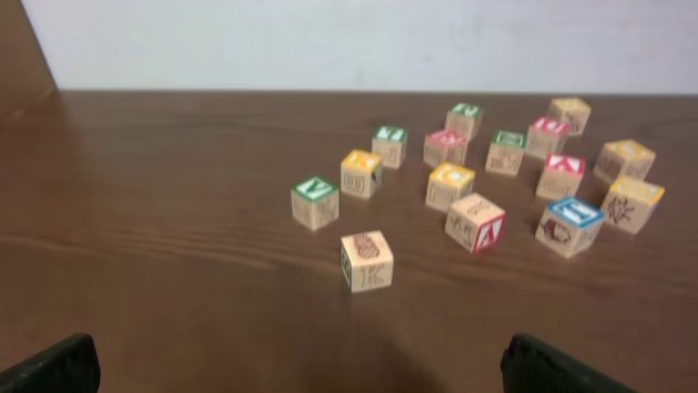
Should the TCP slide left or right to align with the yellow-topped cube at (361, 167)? right
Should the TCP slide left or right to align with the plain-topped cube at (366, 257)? right
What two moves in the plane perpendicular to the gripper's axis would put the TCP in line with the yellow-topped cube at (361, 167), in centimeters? 5.8 to the right / 5.8 down
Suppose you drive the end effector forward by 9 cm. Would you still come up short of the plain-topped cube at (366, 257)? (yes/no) Yes
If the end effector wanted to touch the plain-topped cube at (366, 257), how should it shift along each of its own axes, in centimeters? 4.8 to the right / 8.2 down / 17.3 forward
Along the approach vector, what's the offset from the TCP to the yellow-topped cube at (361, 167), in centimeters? 28.4
